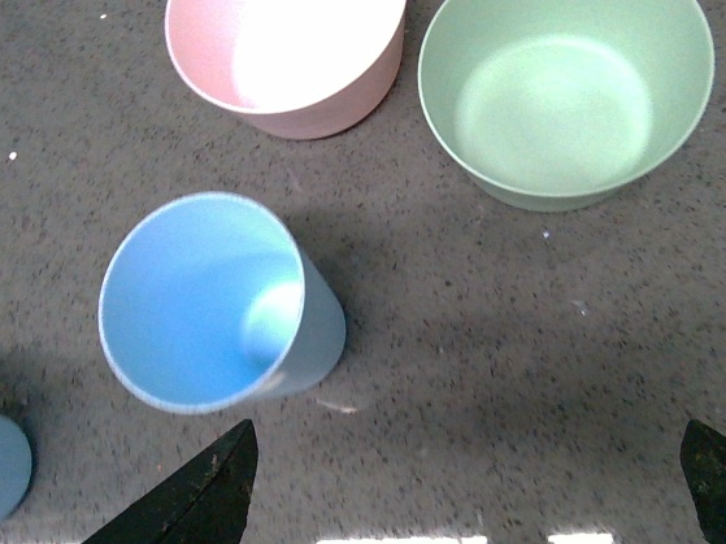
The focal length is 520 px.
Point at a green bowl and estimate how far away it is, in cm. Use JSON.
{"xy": [559, 100], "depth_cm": 24.5}
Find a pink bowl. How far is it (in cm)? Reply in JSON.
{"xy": [301, 68], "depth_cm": 27.2}
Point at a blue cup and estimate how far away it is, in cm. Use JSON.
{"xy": [221, 317], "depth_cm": 23.0}
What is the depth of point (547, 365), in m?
0.225
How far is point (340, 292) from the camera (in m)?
0.247
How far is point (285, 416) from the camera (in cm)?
24.0
